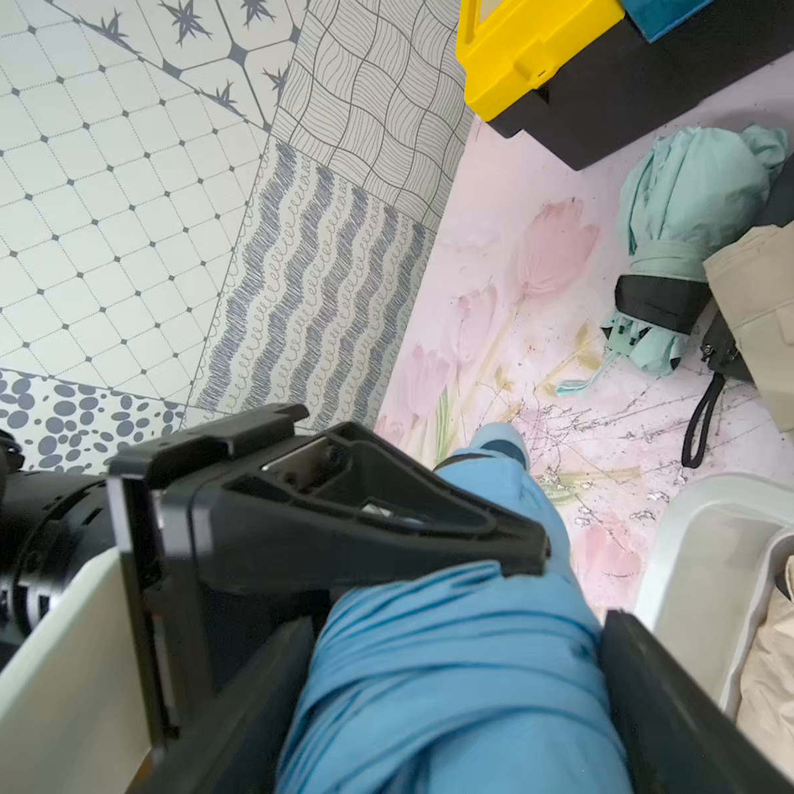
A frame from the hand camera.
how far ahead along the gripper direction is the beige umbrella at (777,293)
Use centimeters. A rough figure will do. About 18 cm.
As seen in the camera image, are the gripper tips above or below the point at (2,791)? Above.
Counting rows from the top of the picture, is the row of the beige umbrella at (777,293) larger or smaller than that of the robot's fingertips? Smaller.
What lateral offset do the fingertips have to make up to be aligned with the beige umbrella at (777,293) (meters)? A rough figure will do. 0.17 m right.
